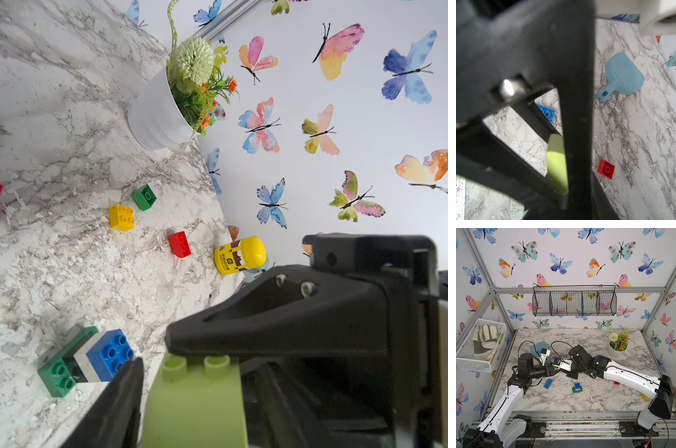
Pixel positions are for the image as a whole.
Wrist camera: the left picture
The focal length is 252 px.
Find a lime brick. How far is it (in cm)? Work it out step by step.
Pixel: (197, 403)
Opposite edges: (147, 400), (241, 400)
Size in pixels = 241 − 147 = 94 px
Actual size ≈ 2.8 cm
Distance from the camera = focal length × actual size ÷ size in pixels = 252 × 2.8 ÷ 94 = 7.5 cm
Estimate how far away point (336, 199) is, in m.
0.70
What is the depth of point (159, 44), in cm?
72.6
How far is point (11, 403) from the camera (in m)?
0.22
